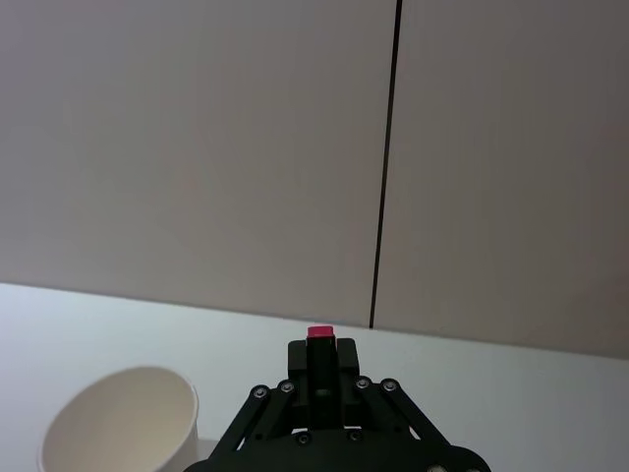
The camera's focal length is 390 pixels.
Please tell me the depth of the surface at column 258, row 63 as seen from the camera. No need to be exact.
Roughly 33 centimeters
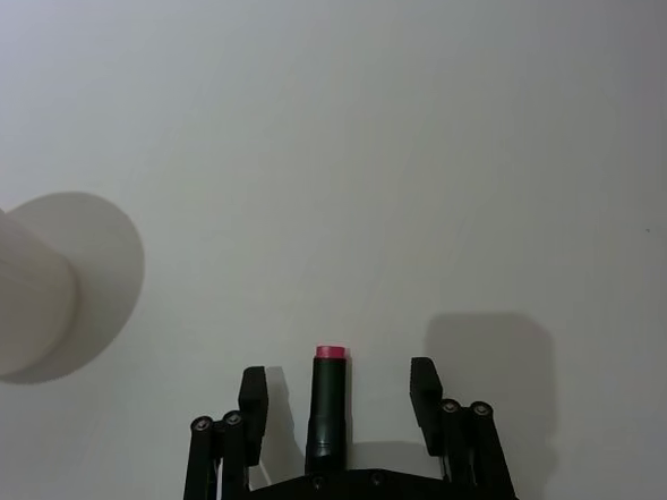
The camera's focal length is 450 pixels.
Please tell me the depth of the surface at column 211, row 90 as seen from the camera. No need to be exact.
Roughly 25 centimeters
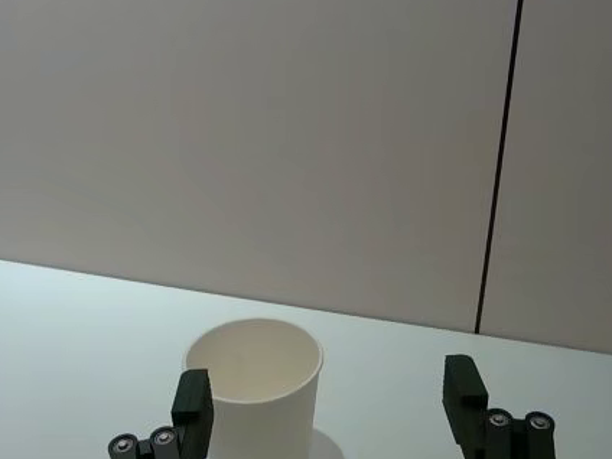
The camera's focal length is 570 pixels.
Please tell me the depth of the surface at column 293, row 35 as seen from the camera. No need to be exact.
Roughly 50 centimeters
